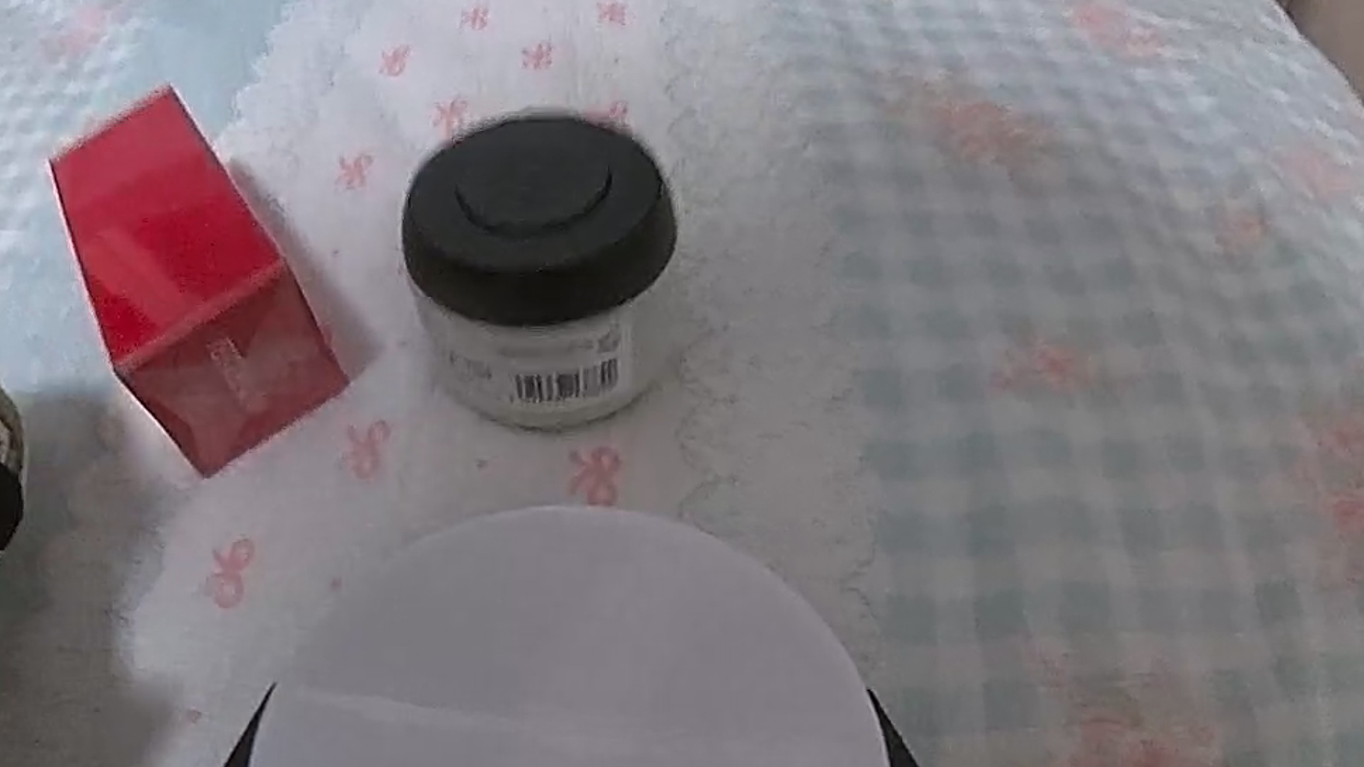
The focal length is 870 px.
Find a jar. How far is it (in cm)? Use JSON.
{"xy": [537, 227], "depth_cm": 15.2}
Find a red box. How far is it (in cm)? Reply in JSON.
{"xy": [216, 341], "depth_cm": 15.8}
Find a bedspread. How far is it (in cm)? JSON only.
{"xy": [1093, 360], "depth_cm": 17.3}
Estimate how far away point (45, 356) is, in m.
0.203
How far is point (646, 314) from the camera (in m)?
0.158
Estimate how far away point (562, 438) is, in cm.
17.4
